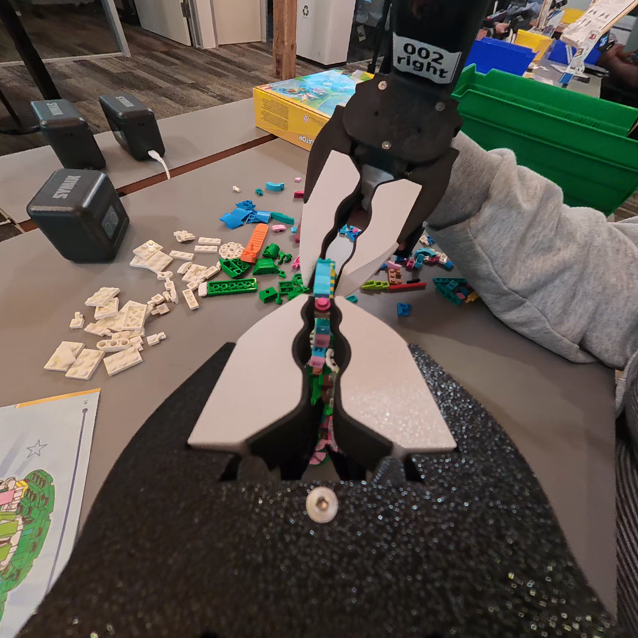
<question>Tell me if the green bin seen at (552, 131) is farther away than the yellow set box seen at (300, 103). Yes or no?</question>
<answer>no</answer>
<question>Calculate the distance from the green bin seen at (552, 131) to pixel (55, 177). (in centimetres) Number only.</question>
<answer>58.5</answer>
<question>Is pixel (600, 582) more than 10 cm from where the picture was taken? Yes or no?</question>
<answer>yes</answer>
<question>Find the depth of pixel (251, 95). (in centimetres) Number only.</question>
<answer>258.5</answer>
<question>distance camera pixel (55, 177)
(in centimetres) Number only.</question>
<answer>25.2</answer>
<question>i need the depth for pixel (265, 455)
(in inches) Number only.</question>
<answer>2.6</answer>
